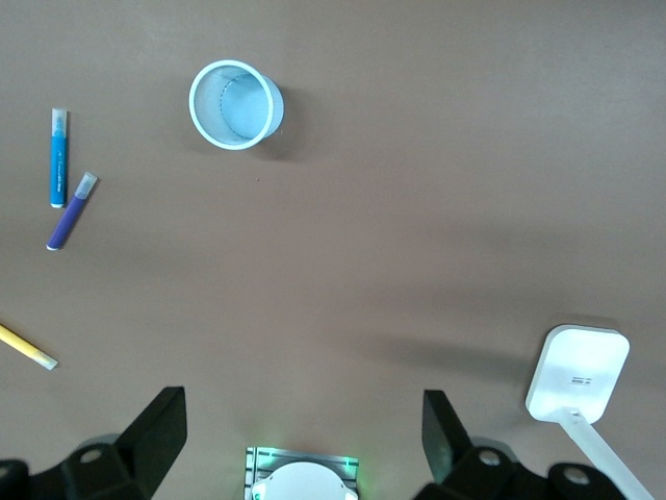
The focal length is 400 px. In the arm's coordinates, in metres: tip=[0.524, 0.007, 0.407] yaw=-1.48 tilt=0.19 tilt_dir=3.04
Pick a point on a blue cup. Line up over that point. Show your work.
Blue cup: pixel (234, 103)
Spot straight below the gripper: (335, 207)
Error right in the picture ≈ -0.127 m
Error up in the picture ≈ 0.137 m
Picture right, in the arm's axes = (cos(yaw), sin(yaw)) = (cos(-1.48), sin(-1.48)) = (0.091, -0.996)
Picture up, in the arm's axes = (-sin(yaw), cos(yaw)) = (0.996, 0.091)
Move = error right * picture right + error up * picture up = -0.127 * (0.091, -0.996) + 0.137 * (0.996, 0.091) = (0.125, 0.139) m
Target = tip + move = (0.524, 0.007) + (0.125, 0.139) = (0.649, 0.146) m
Length of the move = sqrt(0.125^2 + 0.139^2) = 0.187 m
Lined up to begin with (within 0.02 m)? 0.187 >= 0.02, so no
